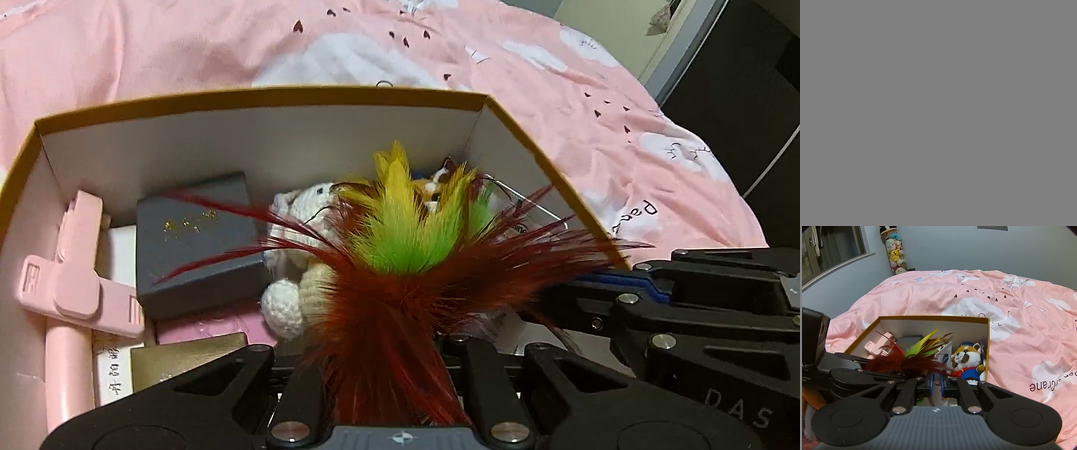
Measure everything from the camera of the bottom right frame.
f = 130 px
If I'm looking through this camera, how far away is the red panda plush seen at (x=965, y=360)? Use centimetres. 24.3 centimetres.
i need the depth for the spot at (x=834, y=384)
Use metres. 0.085 metres.
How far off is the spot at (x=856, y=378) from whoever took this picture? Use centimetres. 10.7 centimetres.
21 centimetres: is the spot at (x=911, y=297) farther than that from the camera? Yep.
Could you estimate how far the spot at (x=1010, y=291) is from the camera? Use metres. 0.482 metres.
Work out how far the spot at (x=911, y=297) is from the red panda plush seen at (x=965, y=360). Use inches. 13.1 inches.
